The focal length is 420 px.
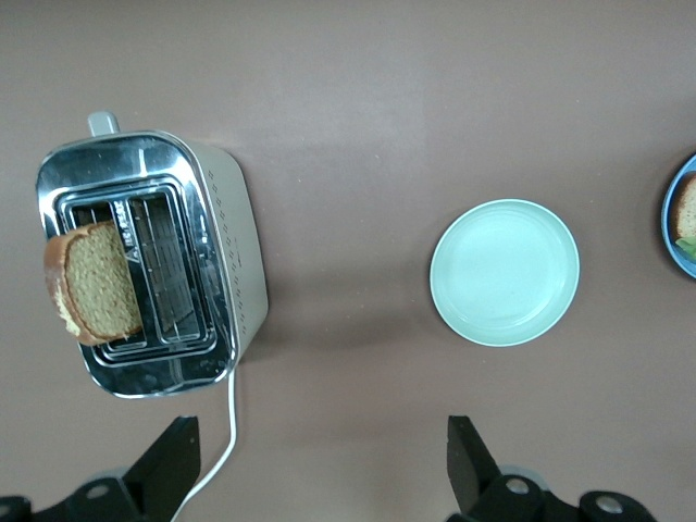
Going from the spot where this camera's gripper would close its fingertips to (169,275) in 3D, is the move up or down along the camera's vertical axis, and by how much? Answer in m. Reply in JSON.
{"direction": "up", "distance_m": 0.052}

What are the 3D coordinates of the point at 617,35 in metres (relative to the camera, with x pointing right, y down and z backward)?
(0.335, -0.290, -0.526)

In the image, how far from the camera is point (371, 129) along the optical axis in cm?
54.2

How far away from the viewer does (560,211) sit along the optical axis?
0.564m

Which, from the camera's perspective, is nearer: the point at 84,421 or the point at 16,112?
the point at 16,112

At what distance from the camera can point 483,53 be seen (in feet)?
1.731

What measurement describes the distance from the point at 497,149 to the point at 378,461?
1.562 feet

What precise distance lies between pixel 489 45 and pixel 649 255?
35.7 cm

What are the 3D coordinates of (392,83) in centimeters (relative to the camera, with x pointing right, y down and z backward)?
(5.1, -23.1, -53.2)

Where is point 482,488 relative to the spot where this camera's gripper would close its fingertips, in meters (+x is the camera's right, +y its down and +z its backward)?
(0.045, -0.003, 0.053)

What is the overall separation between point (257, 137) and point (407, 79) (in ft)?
0.672

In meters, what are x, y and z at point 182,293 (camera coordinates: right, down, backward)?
(-0.168, 0.027, -0.417)

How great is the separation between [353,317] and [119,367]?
29.4 centimetres

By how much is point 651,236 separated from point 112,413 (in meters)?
0.801

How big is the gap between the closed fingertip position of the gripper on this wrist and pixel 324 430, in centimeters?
48.8

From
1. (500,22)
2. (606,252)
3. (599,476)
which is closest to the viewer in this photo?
(500,22)

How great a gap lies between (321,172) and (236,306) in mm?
224

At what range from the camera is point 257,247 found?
53.6 centimetres

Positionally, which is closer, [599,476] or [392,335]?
[392,335]

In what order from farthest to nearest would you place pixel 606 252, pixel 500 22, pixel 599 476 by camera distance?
pixel 599 476 > pixel 606 252 > pixel 500 22

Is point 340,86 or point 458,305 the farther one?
point 458,305

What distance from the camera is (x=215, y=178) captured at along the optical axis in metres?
0.416

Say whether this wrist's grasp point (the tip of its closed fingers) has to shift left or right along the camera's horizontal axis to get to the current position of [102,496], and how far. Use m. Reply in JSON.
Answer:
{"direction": "left", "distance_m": 0.050}

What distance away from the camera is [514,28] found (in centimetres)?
52.3

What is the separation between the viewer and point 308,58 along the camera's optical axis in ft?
1.723

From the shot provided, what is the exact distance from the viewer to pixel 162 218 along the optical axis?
40.2cm

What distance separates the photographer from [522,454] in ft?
2.066
